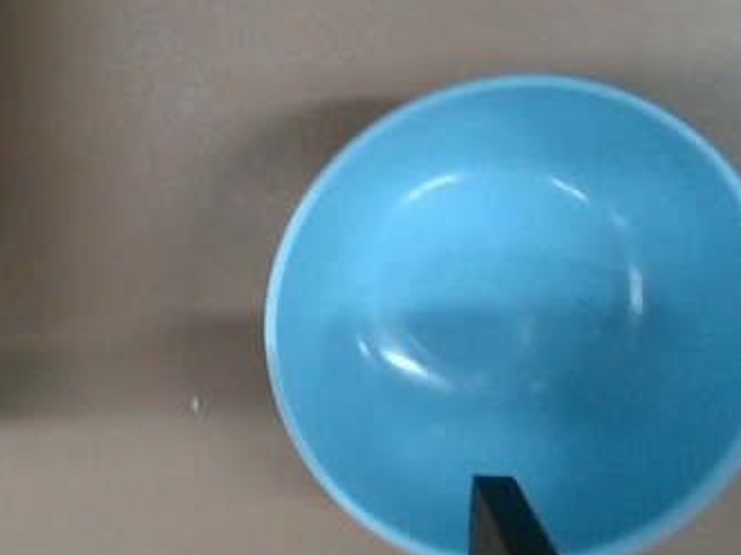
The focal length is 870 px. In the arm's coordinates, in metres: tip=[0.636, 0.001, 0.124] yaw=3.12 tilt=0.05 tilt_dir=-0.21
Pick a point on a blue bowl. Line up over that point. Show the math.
Blue bowl: pixel (527, 280)
Spot straight below the gripper: (260, 357)
Gap right in the picture ≈ 0.084 m
Gap up in the picture ≈ 0.027 m
Picture right, in the arm's axes = (cos(yaw), sin(yaw)) = (cos(3.12), sin(3.12)) = (-1.000, 0.022)
Picture up, in the arm's axes = (-sin(yaw), cos(yaw)) = (-0.022, -1.000)
Move = gap right × picture right + gap up × picture up = 0.084 × (-1.000, 0.022) + 0.027 × (-0.022, -1.000) = (-0.085, -0.025) m
New position = tip + move = (0.636, 0.001) + (-0.085, -0.025) = (0.551, -0.024) m
Distance to move = √((-0.085)² + (-0.025)²) = 0.089 m
Lined up before moving (within 0.02 m)? 0.089 ≥ 0.02, so no
